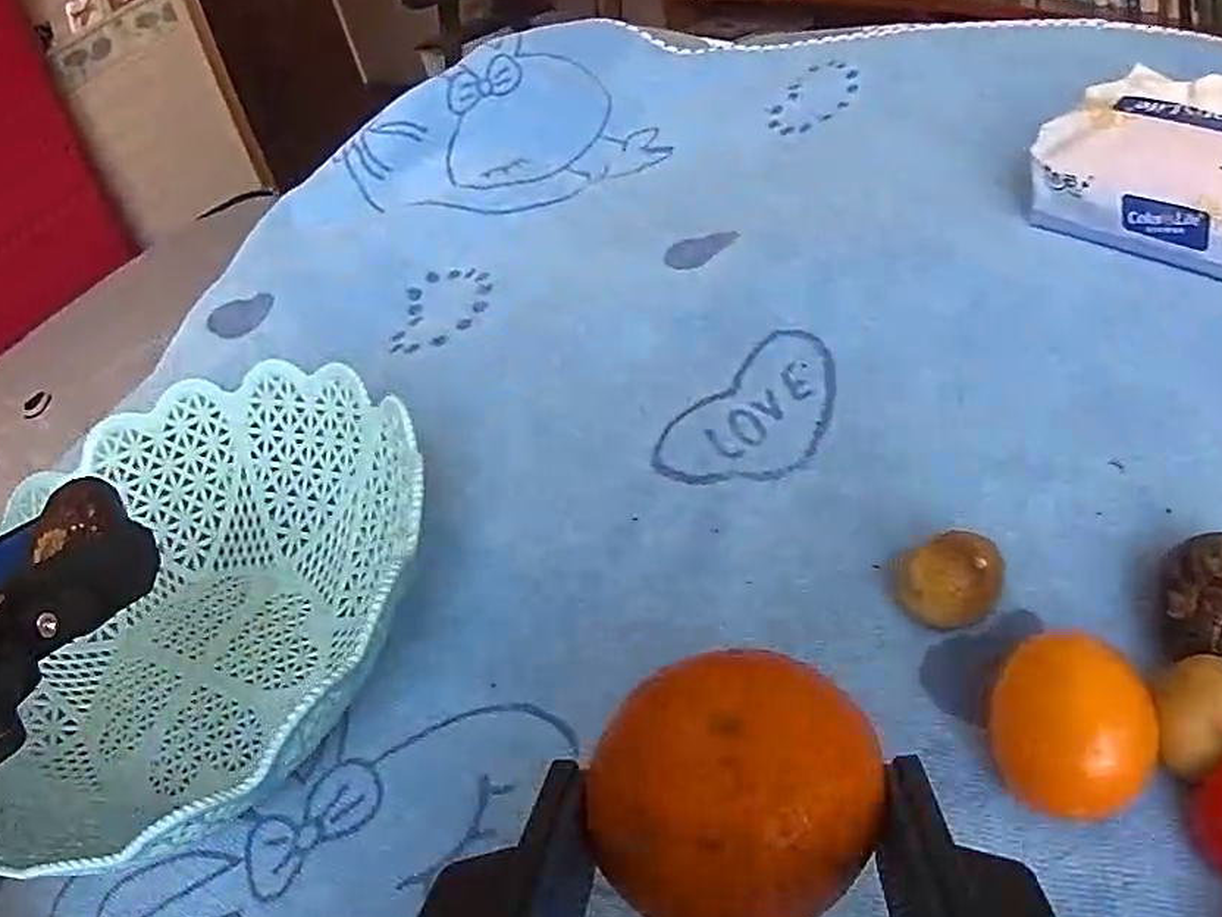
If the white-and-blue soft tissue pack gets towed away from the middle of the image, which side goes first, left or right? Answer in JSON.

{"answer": "right"}

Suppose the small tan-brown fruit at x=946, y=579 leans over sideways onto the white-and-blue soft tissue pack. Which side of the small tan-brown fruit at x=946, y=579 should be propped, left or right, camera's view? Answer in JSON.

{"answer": "right"}

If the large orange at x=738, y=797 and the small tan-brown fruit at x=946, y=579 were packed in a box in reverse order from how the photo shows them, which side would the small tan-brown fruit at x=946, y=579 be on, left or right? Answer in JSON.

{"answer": "left"}

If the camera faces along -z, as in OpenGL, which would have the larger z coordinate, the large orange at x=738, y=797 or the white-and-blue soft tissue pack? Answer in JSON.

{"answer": "the large orange"}

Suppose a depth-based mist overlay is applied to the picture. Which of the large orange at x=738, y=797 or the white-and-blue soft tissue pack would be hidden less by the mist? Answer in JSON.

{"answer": "the large orange"}

